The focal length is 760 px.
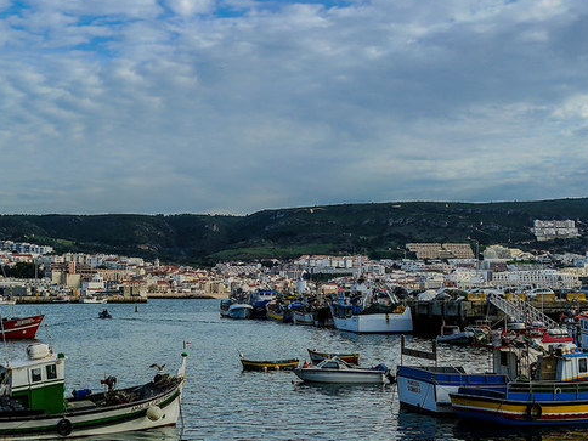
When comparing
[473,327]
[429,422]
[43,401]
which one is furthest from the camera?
[473,327]

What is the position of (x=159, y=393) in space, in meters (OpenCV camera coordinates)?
(-4.79, 6.16, 26.63)

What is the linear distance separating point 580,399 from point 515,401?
258 centimetres

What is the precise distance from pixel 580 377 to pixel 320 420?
9.97 meters

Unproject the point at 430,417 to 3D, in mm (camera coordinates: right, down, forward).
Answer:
(5394, 7829, 30423)

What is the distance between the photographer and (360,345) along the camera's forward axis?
6443 centimetres

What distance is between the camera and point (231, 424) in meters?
28.4

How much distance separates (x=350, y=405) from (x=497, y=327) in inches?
1509

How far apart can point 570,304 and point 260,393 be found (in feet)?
157

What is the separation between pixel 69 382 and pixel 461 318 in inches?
1758

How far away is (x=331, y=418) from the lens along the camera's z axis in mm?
30328

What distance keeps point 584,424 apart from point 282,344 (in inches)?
1629

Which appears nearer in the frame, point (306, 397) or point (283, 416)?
point (283, 416)

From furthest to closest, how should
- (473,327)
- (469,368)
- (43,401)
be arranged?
(473,327) → (469,368) → (43,401)

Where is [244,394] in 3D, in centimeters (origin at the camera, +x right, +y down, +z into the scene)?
(-242, 851, 3681)

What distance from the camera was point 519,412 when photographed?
27.6 meters

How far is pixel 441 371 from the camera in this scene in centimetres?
3286

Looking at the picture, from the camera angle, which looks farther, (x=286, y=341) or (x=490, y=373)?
(x=286, y=341)

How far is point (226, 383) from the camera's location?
1608 inches

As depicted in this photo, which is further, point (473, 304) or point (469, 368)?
point (473, 304)

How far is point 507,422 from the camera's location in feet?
91.0

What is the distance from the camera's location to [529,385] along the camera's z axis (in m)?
28.2

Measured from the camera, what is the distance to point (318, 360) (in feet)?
144
